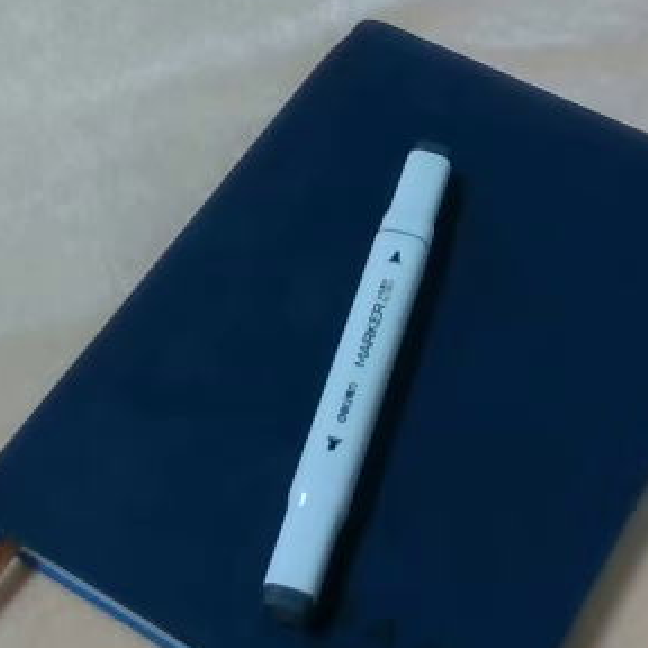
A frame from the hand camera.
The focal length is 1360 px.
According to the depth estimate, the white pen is 0.36m from the camera.
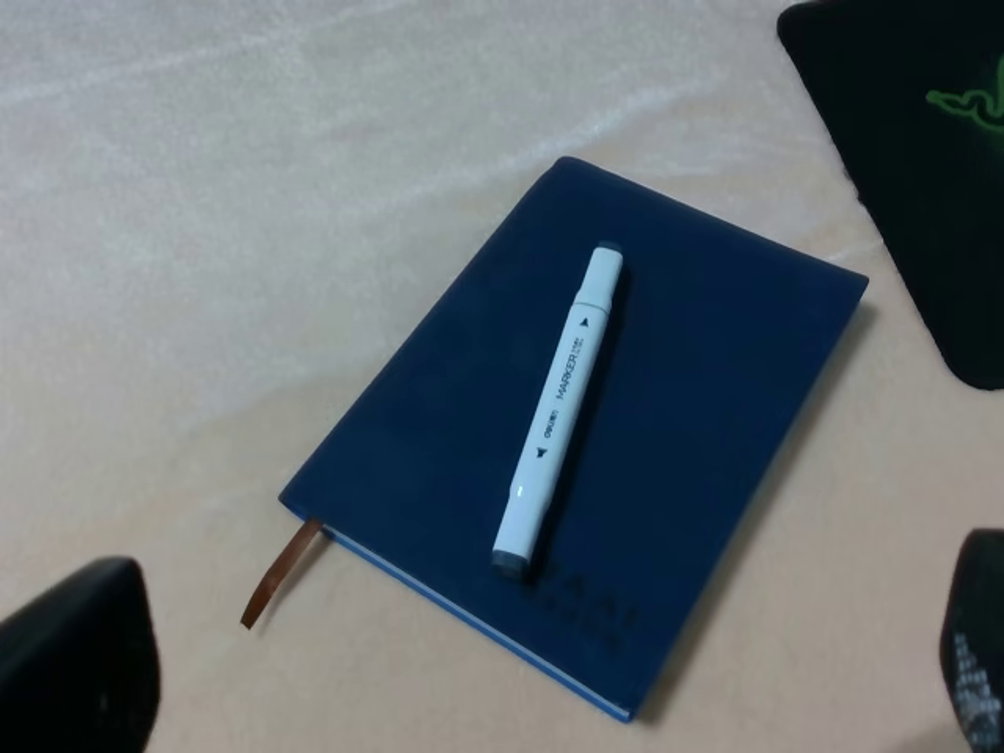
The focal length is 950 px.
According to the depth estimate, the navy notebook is 0.40m from the camera.
